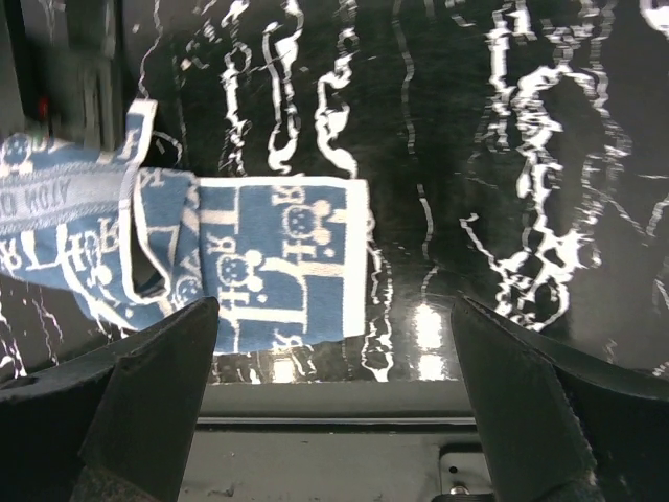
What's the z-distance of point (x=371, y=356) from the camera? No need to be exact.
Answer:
32 cm
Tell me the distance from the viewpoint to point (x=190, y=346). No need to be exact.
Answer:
12 cm
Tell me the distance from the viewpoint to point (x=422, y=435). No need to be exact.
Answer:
32 cm
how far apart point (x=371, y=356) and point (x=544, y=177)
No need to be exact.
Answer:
18 cm
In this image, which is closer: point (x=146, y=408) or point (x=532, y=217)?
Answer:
point (x=146, y=408)
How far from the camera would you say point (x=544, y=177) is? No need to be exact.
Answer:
28 cm
